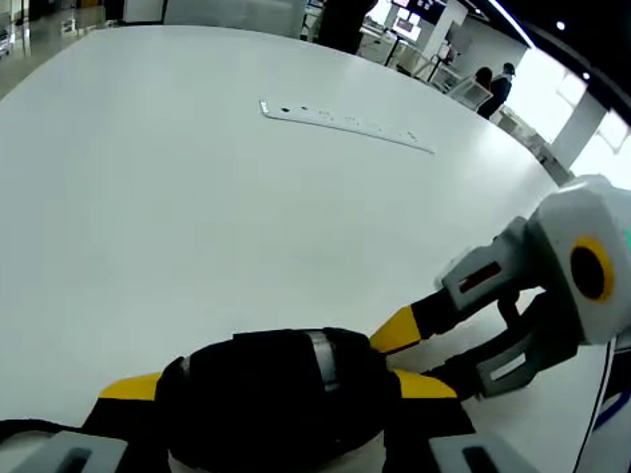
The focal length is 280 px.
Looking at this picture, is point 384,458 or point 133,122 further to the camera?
point 133,122

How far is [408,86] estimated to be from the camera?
2.632ft

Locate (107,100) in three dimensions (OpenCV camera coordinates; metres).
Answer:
(-0.262, -0.184, 0.263)

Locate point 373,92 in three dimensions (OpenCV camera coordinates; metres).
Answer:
(0.135, -0.325, 0.574)

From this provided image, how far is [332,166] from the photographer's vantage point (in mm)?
298

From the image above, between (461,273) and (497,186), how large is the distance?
1.609 feet

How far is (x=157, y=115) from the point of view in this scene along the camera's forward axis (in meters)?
0.27

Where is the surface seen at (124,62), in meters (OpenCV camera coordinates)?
(-0.338, -0.332, 0.359)

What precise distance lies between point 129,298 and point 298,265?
0.12 m

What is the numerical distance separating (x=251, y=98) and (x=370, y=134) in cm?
17.8

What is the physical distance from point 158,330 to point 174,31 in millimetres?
823

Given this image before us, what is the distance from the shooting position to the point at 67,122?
0.22m

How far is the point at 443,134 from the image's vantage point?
1.846 feet

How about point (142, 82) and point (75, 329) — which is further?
point (142, 82)

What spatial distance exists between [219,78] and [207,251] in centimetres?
33.9

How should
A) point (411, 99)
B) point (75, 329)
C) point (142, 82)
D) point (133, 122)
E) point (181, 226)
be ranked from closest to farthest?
point (75, 329)
point (181, 226)
point (133, 122)
point (142, 82)
point (411, 99)

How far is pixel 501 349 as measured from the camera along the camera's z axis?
121 mm

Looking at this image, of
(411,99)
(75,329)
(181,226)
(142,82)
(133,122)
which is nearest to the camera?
(75,329)

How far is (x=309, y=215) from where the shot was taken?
23.6 cm

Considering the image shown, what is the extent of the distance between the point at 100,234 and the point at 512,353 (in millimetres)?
270

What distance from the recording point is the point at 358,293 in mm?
202

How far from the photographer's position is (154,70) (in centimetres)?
35.4

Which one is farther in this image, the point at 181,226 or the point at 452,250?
the point at 452,250
